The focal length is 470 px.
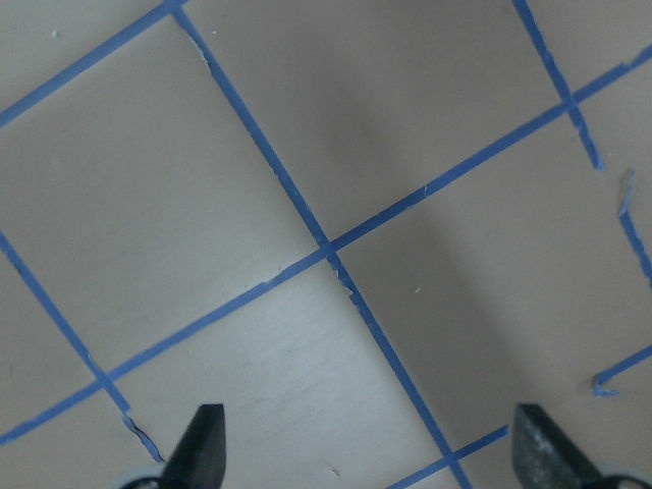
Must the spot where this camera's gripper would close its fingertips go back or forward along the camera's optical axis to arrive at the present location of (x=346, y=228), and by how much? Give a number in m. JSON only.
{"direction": "forward", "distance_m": 0.278}

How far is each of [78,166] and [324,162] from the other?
0.223 metres

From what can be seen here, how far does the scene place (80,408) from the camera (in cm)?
46.2

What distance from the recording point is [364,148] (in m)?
0.427

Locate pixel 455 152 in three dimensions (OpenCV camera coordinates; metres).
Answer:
(0.114, -0.083, 0.429)

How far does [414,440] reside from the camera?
0.471 meters

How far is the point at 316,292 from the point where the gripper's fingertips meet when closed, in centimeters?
28.8

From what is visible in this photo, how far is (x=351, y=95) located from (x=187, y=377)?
30.9 centimetres

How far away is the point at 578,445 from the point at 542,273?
0.608 ft

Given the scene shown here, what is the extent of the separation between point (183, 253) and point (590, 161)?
385 mm

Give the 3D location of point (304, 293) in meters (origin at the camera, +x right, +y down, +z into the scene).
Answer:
(-0.025, 0.048, 0.447)

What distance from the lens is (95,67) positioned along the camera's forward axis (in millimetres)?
414

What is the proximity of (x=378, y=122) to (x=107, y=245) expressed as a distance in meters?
0.274

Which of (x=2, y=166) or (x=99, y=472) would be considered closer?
(x=2, y=166)

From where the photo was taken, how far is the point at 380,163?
1.410 feet

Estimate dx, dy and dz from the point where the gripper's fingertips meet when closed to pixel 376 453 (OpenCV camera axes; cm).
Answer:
(3.4, 15.3, 31.2)

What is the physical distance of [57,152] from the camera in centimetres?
42.5

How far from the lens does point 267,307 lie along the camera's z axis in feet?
1.471

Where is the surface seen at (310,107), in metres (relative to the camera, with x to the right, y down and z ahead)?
(-0.018, -0.122, 0.421)

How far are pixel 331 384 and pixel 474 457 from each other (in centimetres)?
16.4

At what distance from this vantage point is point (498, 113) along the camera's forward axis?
42.4 centimetres

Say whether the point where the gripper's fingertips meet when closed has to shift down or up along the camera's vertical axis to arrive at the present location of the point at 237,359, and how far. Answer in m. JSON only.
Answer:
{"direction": "down", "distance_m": 0.053}

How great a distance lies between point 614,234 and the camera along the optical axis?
44.3 cm

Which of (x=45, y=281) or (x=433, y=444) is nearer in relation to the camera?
(x=45, y=281)

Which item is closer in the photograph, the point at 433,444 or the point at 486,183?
the point at 486,183
